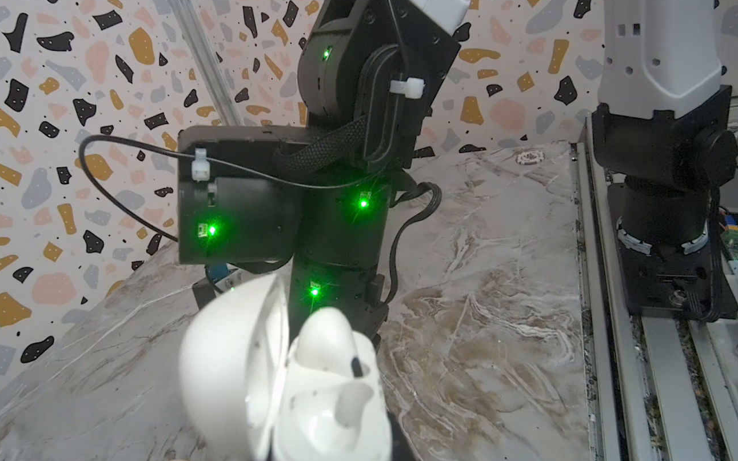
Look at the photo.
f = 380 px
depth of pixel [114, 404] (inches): 16.8
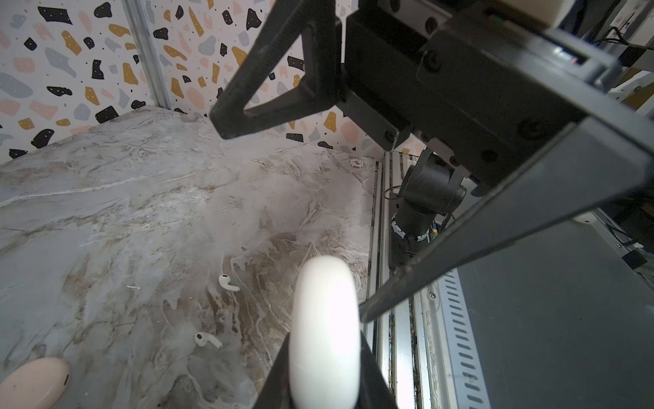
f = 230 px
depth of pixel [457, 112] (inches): 3.7
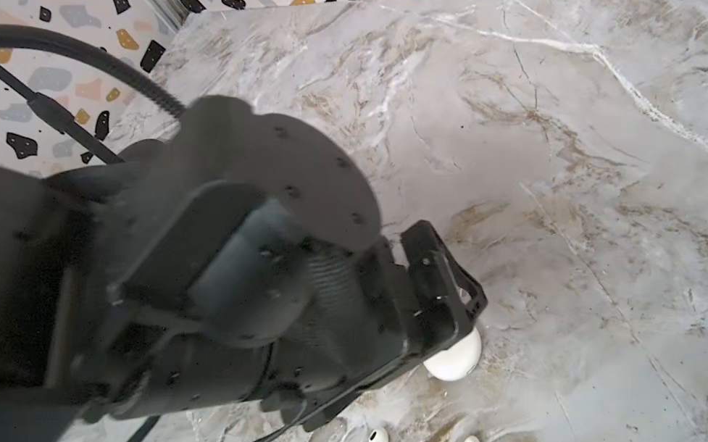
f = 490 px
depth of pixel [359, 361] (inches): 9.4
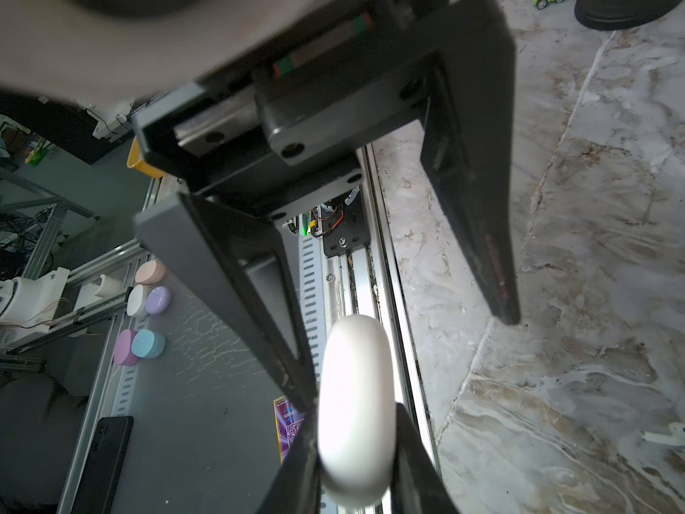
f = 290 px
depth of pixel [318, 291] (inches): 16.1
